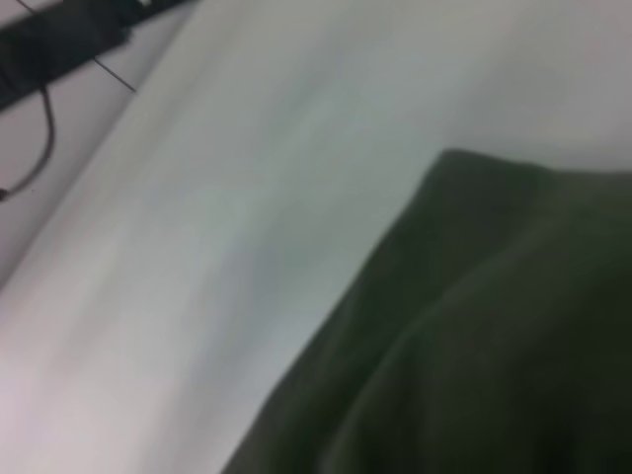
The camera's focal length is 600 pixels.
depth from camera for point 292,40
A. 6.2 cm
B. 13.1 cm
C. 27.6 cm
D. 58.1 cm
D
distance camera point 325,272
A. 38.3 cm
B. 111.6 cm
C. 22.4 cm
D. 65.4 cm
A
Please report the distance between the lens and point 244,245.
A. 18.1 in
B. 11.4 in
A
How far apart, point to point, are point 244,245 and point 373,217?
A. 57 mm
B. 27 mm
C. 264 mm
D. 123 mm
D
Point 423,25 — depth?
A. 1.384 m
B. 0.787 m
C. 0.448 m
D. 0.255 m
C
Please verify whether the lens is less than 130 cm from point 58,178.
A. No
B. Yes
B
